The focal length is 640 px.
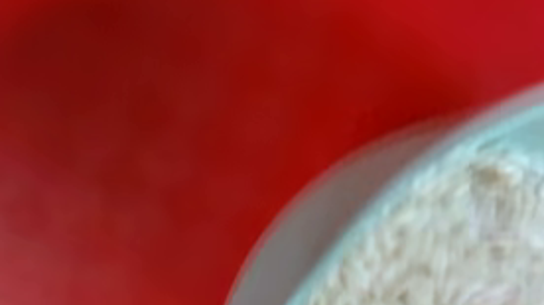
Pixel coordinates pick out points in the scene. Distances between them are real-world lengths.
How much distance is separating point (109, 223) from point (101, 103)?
3.0cm

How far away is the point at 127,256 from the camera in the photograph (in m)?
0.16

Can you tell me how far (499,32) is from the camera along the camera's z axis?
0.16 m

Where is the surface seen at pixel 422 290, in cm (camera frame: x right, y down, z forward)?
(2.8, 2.6, 12.2)

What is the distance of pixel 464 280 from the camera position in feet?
0.41

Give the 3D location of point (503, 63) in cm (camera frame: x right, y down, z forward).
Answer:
(5.5, -2.1, 16.2)

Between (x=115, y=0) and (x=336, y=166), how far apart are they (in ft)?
0.22

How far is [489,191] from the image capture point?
12.6 centimetres

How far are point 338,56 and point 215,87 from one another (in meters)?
0.03

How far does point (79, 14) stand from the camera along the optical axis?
0.15 metres

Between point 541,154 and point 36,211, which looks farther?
point 36,211

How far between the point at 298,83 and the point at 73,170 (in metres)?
0.06

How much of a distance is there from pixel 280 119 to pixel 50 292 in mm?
72

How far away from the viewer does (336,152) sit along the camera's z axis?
6.34 inches

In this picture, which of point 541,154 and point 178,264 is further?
point 178,264

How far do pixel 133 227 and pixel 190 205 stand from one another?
0.01 m

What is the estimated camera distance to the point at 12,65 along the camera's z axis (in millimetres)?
149

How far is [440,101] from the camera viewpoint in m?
0.16

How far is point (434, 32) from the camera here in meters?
0.16

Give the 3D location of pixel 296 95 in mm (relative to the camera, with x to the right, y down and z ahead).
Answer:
(6, -14, 158)
